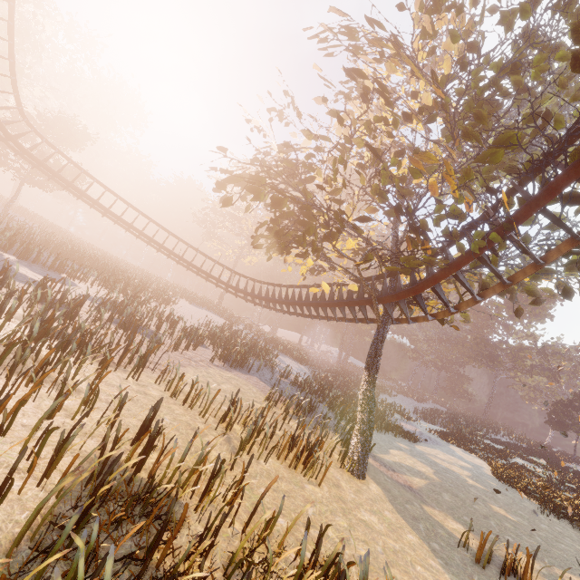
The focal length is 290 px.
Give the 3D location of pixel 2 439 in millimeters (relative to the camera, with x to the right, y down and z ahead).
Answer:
(-4887, 2548, 4926)

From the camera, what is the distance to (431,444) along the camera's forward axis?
22828 mm

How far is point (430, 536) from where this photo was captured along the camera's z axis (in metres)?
9.47

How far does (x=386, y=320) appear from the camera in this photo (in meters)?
12.5

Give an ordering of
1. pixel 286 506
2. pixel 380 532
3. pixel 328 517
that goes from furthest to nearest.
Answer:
pixel 380 532 > pixel 328 517 > pixel 286 506

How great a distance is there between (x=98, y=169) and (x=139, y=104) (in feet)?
106

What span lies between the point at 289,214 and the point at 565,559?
16.8 m

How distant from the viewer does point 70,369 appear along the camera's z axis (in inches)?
240

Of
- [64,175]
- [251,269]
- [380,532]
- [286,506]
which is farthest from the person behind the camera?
[251,269]

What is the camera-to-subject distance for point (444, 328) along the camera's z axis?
6831cm

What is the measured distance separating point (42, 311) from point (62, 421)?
16.2 feet

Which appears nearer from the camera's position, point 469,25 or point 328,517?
point 328,517

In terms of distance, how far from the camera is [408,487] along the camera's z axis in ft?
42.1

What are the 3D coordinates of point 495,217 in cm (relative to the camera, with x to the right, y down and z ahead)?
(592, -210, 837)

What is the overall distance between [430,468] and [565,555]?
19.6ft

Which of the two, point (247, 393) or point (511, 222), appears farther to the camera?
point (247, 393)

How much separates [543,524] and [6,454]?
20628 mm

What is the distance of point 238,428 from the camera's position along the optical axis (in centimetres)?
1002

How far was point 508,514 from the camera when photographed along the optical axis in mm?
13562

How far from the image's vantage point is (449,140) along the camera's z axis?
29.8 ft

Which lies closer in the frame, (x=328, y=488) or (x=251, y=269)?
(x=328, y=488)

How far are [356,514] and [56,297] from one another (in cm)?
1441

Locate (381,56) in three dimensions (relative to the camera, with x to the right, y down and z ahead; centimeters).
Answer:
(307, -787, 978)
